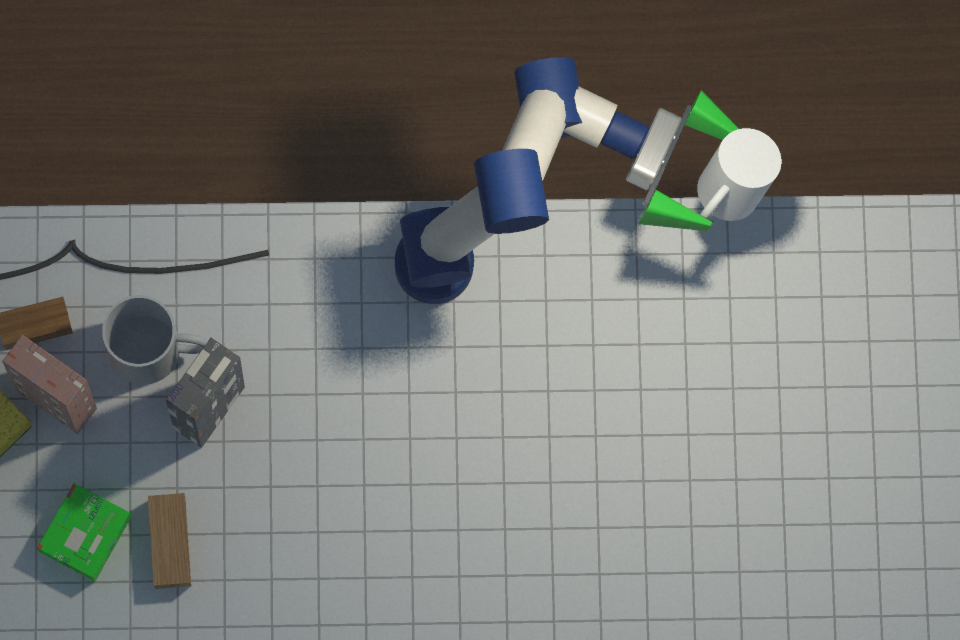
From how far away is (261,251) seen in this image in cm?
432.8

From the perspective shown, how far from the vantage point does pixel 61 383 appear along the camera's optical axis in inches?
162.27

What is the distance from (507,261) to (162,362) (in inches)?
16.60

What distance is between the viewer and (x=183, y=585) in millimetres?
4240

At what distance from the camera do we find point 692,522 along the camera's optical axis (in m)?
4.28

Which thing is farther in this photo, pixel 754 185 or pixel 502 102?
pixel 502 102

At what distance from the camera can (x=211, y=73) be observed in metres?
5.08

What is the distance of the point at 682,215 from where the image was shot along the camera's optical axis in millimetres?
4148

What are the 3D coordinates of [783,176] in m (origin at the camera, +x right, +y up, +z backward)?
(0.408, 0.193, -5.070)

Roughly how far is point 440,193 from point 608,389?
0.80 m

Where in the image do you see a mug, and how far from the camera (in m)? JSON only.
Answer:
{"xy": [738, 175], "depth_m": 4.145}

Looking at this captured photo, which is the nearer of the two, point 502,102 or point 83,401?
point 83,401

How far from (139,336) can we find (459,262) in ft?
1.27

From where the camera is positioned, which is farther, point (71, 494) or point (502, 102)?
point (502, 102)

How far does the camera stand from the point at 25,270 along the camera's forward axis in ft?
14.15

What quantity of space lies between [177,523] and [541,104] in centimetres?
62.7

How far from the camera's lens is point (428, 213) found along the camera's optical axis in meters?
4.22

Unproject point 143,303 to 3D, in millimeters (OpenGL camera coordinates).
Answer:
(-378, 19, -4240)
